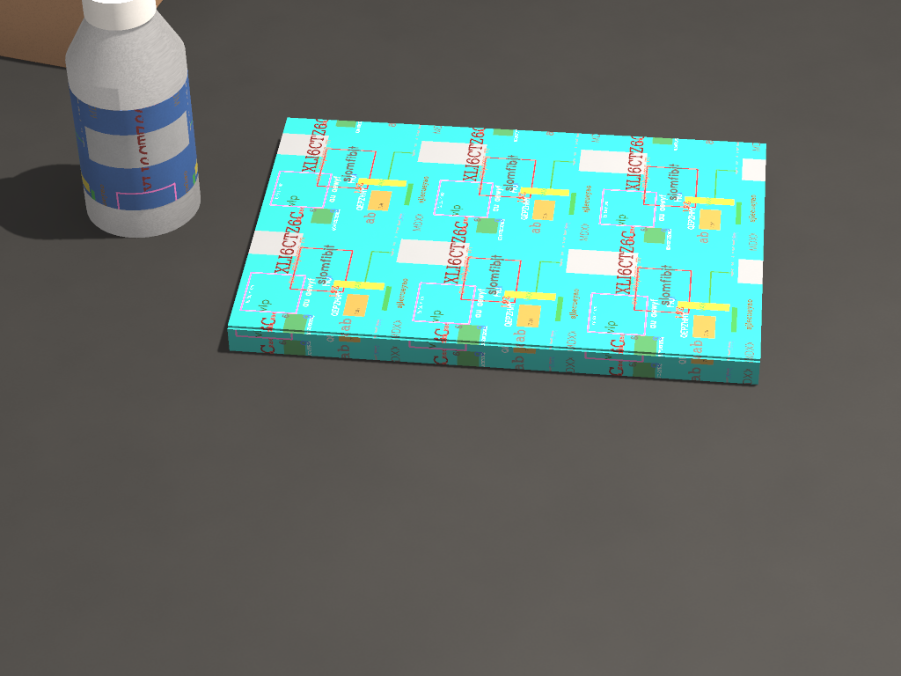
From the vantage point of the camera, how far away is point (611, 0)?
1.187 metres

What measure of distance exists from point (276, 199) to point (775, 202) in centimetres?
21.9

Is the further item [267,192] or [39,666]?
[267,192]

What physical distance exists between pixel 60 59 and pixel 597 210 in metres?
0.282

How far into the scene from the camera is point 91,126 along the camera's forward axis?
3.333ft

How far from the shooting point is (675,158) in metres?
1.065

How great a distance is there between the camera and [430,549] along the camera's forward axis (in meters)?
0.902

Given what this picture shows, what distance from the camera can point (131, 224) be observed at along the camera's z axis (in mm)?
1044

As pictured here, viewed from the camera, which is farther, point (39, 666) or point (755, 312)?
point (755, 312)

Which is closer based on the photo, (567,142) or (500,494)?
(500,494)

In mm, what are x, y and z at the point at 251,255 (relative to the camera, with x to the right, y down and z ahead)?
(-84, -35, 1018)

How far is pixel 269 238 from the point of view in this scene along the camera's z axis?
3.367 feet

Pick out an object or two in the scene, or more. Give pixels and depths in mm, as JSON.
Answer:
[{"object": "bottle", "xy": [133, 119], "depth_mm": 1008}]

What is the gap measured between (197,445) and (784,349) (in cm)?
24.2

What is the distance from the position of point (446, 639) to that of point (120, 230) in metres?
0.277

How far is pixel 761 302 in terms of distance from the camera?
98.9 centimetres

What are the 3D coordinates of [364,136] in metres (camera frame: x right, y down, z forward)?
(-0.038, -0.090, 1.082)

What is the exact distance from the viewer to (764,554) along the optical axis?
0.898 metres
